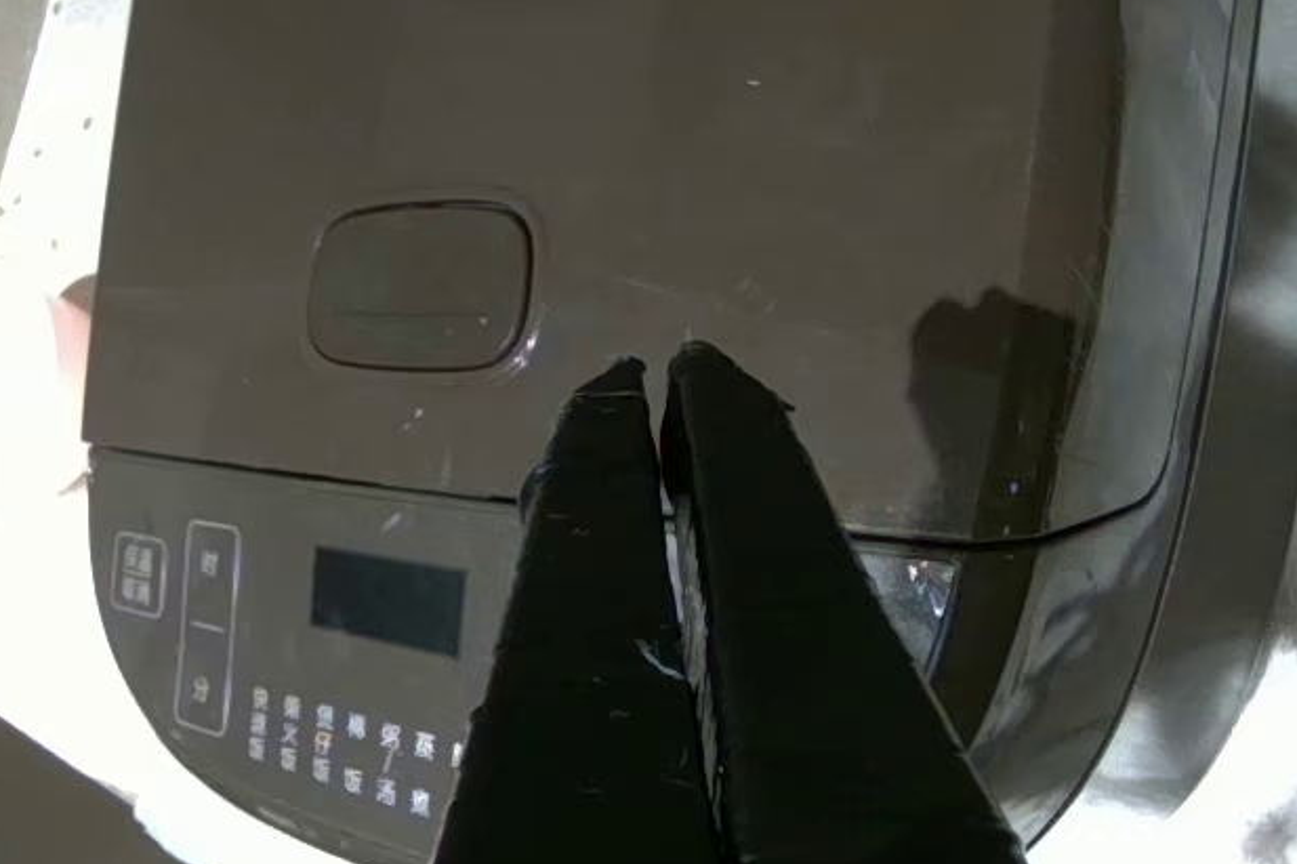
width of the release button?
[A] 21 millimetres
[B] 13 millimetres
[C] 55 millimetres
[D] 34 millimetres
D
